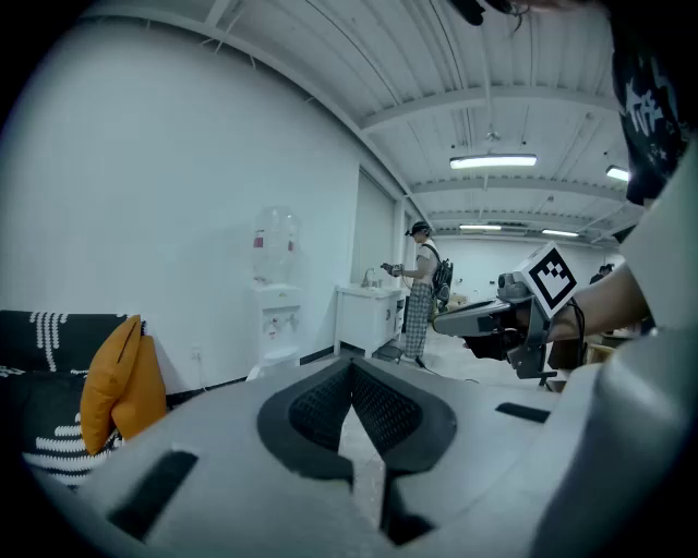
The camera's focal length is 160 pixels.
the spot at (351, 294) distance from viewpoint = 1.71 metres
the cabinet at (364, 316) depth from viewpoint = 1.62 metres
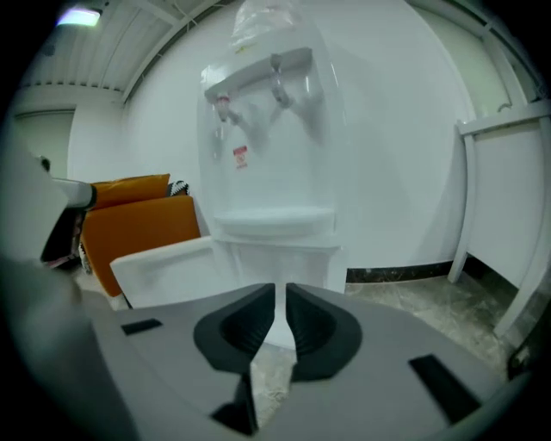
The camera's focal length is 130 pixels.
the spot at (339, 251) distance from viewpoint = 0.23 metres
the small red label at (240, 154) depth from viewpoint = 0.24 metres
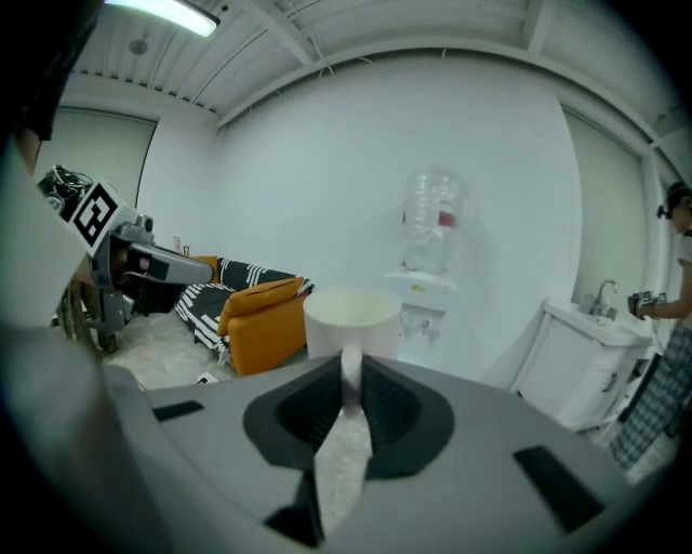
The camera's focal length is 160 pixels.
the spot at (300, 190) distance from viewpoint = 1.25 metres
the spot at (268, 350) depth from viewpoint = 0.87 metres
